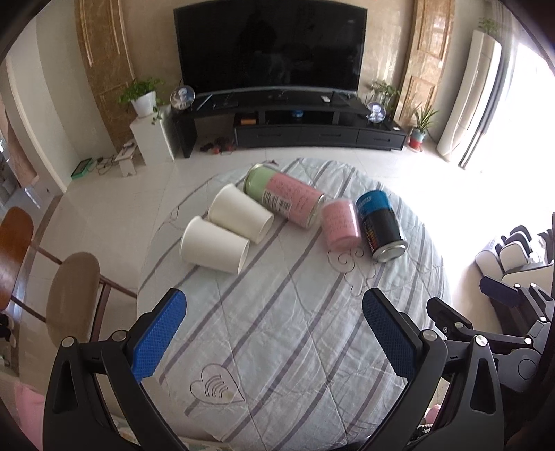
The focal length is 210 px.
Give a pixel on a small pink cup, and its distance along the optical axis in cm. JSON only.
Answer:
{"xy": [340, 224], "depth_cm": 30.8}

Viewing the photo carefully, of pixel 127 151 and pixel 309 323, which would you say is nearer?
pixel 309 323

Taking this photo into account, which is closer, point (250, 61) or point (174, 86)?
point (250, 61)

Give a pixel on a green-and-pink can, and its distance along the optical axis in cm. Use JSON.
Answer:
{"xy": [284, 196], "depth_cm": 33.4}

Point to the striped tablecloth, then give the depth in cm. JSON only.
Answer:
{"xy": [278, 329], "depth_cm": 26.8}

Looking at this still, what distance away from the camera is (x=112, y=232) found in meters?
1.229

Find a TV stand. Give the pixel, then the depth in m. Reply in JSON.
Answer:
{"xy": [294, 124], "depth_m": 1.530}

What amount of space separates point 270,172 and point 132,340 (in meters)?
0.329

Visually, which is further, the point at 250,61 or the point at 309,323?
the point at 250,61

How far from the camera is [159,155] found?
1.598 meters

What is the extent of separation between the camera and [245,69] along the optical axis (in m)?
1.305

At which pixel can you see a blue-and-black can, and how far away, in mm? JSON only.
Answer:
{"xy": [381, 226], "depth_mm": 303}

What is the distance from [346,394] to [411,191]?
168.9cm

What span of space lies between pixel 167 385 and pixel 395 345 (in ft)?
0.971

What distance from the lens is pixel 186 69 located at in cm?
120.3

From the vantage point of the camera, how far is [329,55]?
1.212 metres

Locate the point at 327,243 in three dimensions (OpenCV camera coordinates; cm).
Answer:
(8.5, 2.3, 32.4)

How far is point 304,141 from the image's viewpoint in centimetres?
165.9

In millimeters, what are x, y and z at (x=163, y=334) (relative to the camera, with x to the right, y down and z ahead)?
(-51, 50, 82)

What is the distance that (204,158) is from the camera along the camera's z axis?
1.656m

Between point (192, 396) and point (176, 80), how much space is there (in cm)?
202.8

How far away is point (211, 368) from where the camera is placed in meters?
0.231
